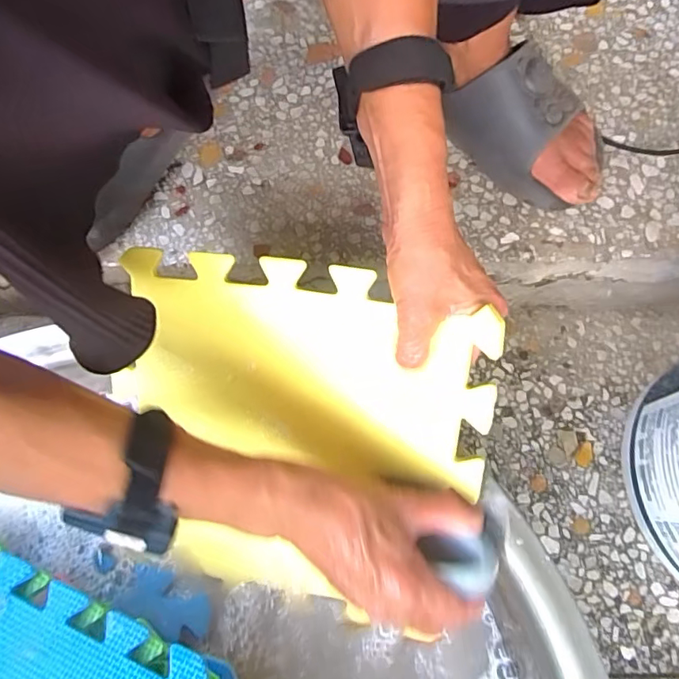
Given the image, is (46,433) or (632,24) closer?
(46,433)

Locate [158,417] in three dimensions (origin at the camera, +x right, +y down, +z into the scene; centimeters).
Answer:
(-10.4, 4.5, 29.5)

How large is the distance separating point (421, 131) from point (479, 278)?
0.311 ft

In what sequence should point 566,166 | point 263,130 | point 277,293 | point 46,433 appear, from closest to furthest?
point 46,433 < point 277,293 < point 566,166 < point 263,130

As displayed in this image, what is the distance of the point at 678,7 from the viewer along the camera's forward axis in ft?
1.824

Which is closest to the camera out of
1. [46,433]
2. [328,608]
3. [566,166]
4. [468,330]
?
[46,433]

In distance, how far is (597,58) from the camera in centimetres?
54.1

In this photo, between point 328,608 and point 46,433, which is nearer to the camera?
point 46,433

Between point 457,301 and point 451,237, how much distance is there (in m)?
0.039

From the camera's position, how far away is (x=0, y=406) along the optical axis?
0.779 feet

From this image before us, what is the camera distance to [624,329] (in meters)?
0.554

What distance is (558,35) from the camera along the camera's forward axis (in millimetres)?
552

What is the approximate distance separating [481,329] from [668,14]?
498 mm

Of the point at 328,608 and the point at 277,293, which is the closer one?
the point at 277,293

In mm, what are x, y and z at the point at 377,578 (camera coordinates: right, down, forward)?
(22, 137, 295)

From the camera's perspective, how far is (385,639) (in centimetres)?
39.5

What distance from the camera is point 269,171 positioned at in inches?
19.79

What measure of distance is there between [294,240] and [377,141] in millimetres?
180

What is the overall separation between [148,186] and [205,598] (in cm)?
37.2

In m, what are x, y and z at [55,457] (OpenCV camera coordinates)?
(-0.138, 0.057, 0.248)

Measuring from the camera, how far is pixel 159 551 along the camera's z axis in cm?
33.2

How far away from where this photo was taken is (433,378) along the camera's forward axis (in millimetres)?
345

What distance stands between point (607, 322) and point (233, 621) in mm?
472
